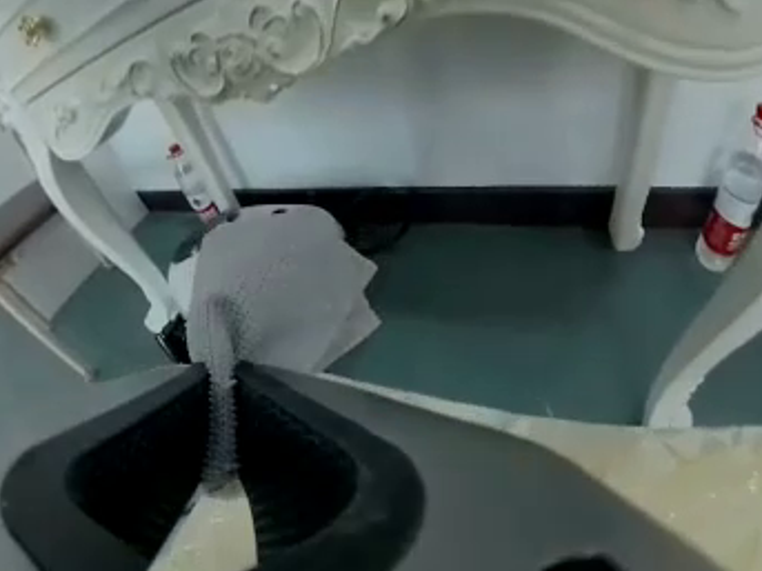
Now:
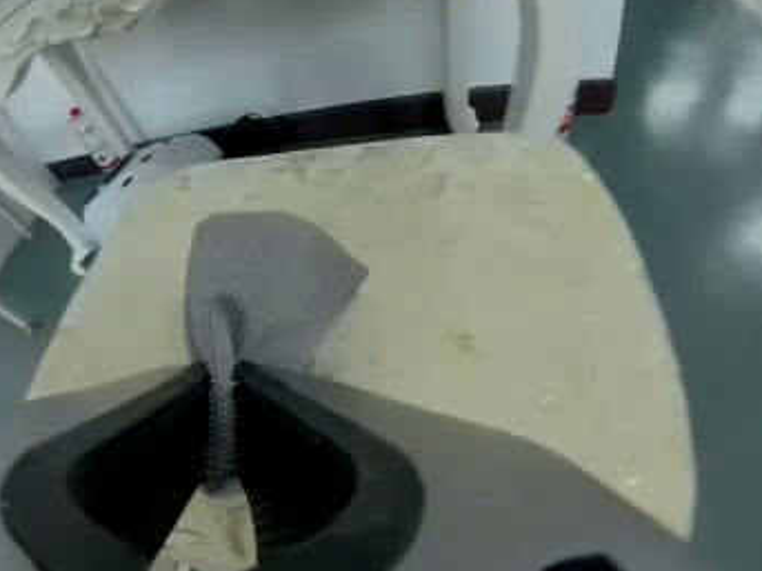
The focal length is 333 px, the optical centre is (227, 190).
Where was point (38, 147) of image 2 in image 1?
[129, 175]
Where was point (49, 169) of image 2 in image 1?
[138, 197]
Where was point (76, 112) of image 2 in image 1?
[176, 149]
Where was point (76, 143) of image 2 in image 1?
[171, 179]
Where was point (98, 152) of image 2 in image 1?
[194, 194]
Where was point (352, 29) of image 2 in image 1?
[520, 100]
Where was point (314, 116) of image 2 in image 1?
[454, 196]
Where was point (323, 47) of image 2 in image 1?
[481, 117]
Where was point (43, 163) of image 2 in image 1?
[132, 190]
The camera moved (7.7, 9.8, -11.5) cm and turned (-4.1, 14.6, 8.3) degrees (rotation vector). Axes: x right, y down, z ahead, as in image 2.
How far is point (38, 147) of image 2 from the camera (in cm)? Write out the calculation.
Same point in image 1: (129, 175)
Lens distortion: too large to triangulate
Depth ~ 123.0 cm
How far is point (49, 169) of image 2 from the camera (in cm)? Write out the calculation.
Same point in image 1: (138, 197)
Lens distortion: too large to triangulate
Depth ~ 129.9 cm
